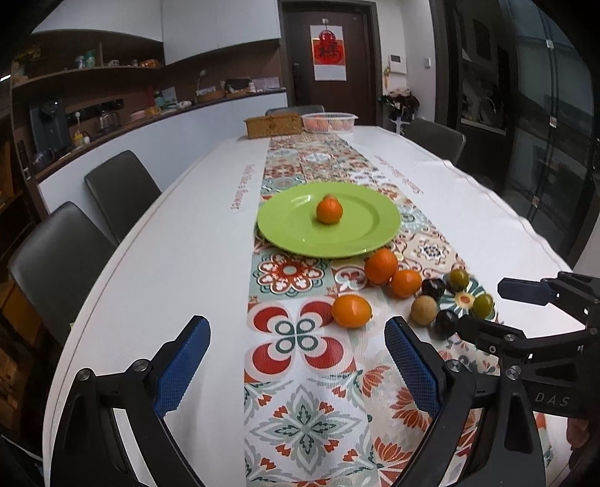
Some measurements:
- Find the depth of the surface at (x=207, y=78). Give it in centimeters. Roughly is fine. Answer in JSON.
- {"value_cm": 158}
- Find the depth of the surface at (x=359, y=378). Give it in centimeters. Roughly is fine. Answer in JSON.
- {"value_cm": 17}
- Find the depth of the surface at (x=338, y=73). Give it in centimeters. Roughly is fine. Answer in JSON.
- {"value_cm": 180}
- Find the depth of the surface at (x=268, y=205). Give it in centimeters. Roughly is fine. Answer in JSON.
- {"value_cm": 37}
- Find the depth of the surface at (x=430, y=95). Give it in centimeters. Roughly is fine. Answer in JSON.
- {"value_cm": 140}
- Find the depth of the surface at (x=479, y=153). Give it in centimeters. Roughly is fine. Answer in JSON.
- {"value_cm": 159}
